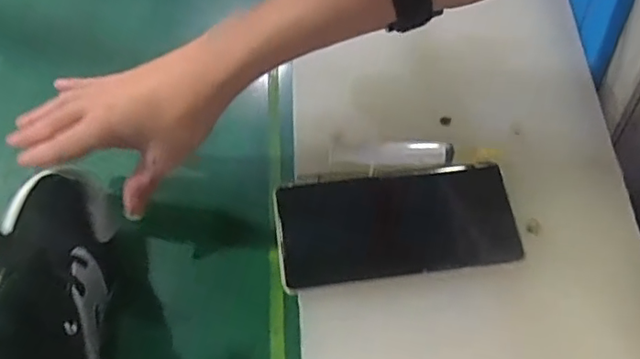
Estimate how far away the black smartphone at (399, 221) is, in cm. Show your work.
Edges: (276, 240), (511, 207)
Real size across the view ≈ 16.3 cm
Size in the image = √((511 − 276)² + (240 − 207)²) = 237 px
Focal length ≈ 570 px
Depth = focal length × real size / size in the image = 570 × 16.3 / 237 = 39.2 cm
